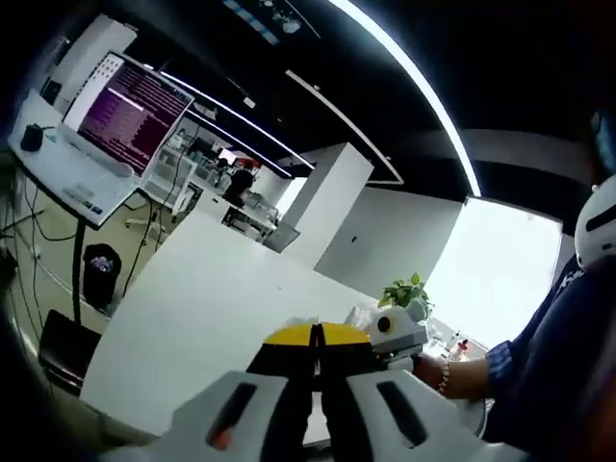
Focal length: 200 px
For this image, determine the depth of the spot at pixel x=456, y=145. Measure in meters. 1.63 meters.
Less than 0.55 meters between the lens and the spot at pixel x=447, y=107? Nope.
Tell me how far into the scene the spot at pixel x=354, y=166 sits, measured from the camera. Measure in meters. 3.35 meters.
